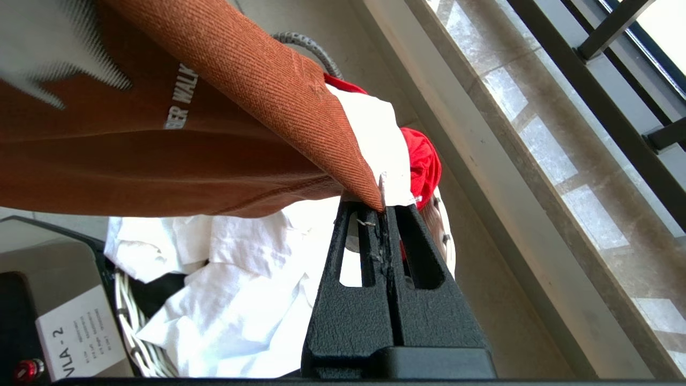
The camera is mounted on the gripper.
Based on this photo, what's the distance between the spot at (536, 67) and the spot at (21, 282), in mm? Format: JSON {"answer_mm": 737}
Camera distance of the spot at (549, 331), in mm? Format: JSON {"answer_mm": 619}
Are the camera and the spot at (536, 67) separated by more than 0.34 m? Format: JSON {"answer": true}
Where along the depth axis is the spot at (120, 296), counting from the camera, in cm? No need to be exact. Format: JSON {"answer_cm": 37}
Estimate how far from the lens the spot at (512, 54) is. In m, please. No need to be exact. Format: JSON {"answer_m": 0.46}
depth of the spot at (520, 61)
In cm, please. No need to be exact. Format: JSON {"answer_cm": 45}
